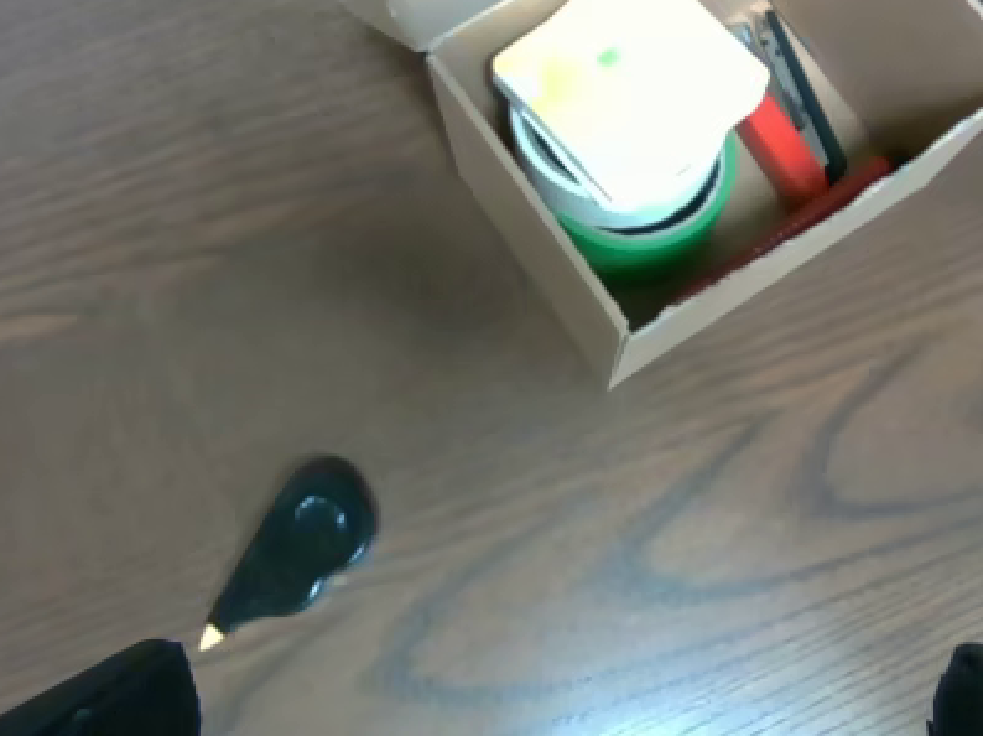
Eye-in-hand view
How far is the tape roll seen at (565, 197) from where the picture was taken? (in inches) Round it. 12
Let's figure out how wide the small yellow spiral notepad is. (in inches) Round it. 3
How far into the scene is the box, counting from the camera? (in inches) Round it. 13
